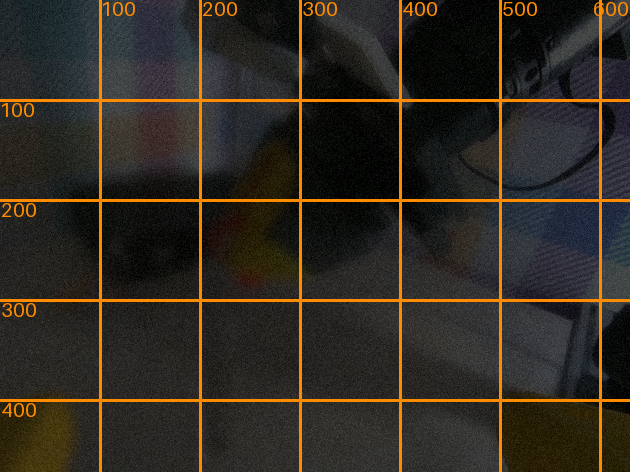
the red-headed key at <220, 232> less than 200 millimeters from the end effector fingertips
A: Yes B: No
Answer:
A
